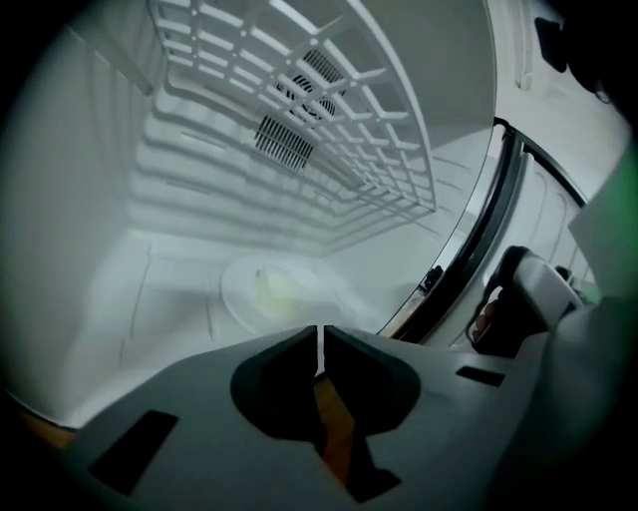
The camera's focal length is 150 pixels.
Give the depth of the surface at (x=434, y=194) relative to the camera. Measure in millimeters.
157 mm.
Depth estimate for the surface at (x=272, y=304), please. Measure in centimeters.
17.1 cm.
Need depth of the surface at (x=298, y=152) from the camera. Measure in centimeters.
21.0 cm.
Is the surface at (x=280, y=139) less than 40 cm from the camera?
Yes.
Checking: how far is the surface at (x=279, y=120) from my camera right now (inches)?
6.4 in.
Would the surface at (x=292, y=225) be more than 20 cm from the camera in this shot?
Yes.
